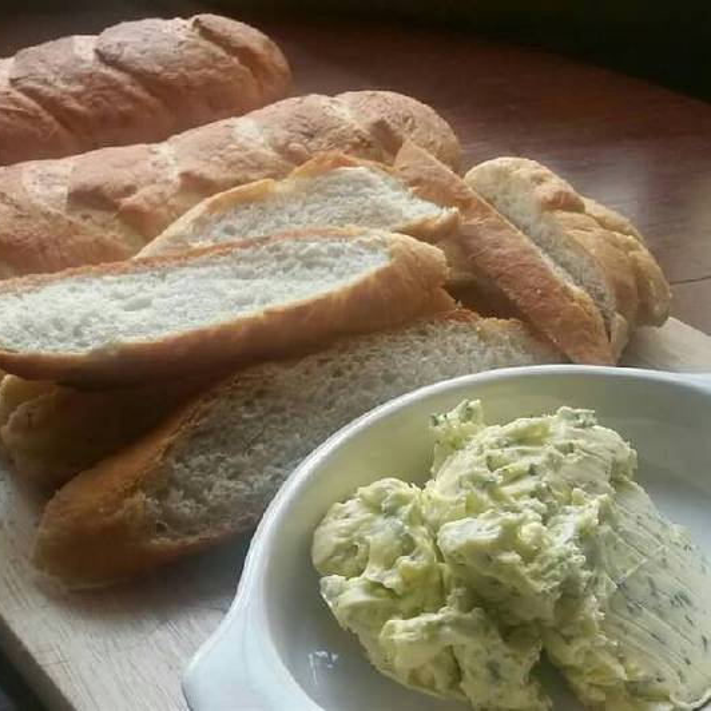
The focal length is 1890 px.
[request] Can you tell how far the bread slice at (251, 444) is from the camera?
(A) 226 millimetres
(B) 462 millimetres
(C) 943 millimetres
(D) 1926 millimetres
[reply] B
